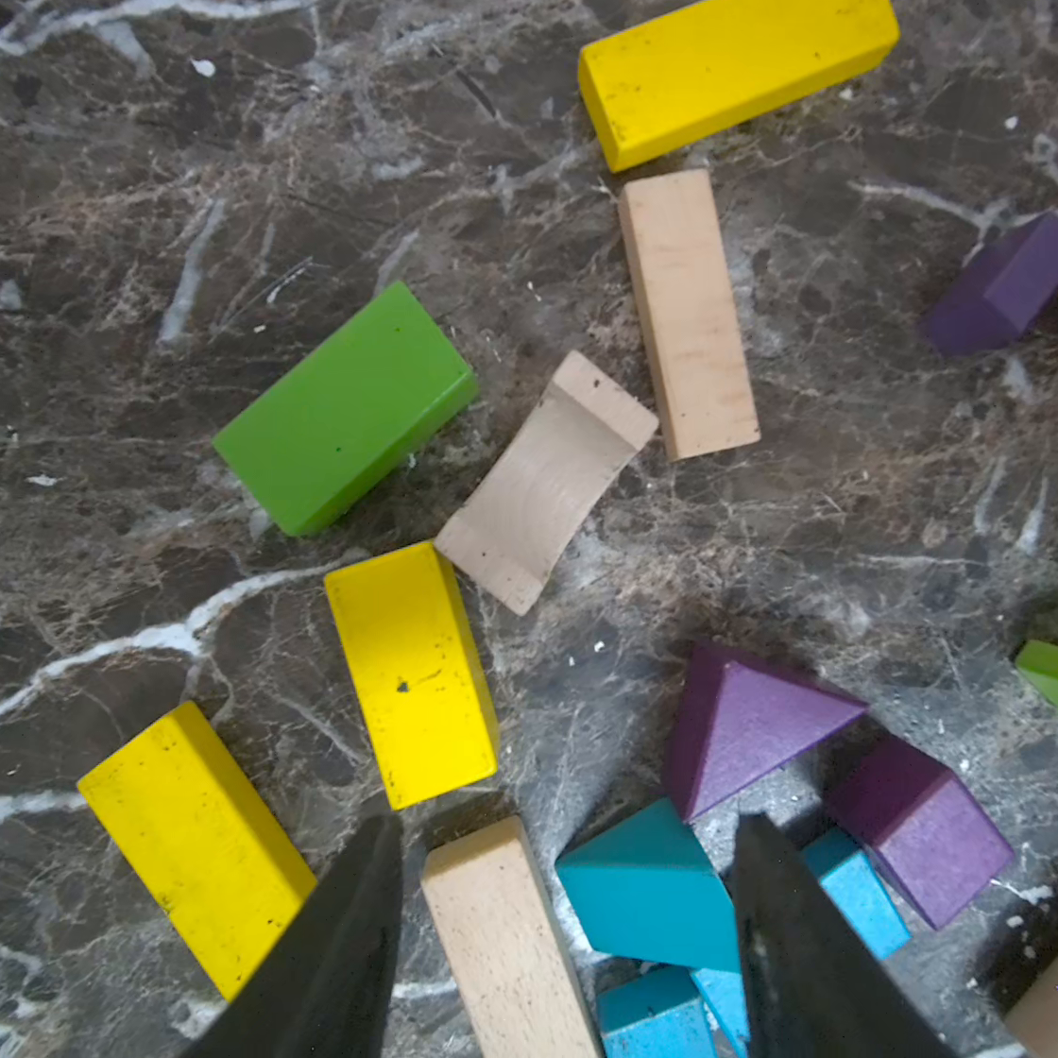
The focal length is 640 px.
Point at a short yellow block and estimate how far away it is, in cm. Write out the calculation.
Position in the image: (414, 677)
Edge pixels: (382, 555), (452, 791)
Apparent span = √((452 − 382)² + (791 − 555)²) = 246 px
Real span ≈ 5.8 cm
Distance = focal length × real span / apparent span = 640 × 5.8 / 246 = 15.1 cm
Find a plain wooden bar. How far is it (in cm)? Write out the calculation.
Position in the image: (501, 937)
Edge pixels: (452, 973), (557, 936)
Apparent span = √((557 − 452)² + (973 − 936)²) = 111 px
Real span ≈ 3.0 cm
Distance = focal length × real span / apparent span = 640 × 3.0 / 111 = 17.3 cm
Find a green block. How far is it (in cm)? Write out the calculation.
Position in the image: (343, 405)
Edge pixels: (253, 497), (443, 333)
Apparent span = √((443 − 253)² + (497 − 333)²) = 251 px
Real span ≈ 6.0 cm
Distance = focal length × real span / apparent span = 640 × 6.0 / 251 = 15.3 cm
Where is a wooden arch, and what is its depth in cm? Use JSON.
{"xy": [546, 486], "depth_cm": 18.0}
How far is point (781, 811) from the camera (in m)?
0.194
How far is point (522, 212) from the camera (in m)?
0.191
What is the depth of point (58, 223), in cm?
18.2
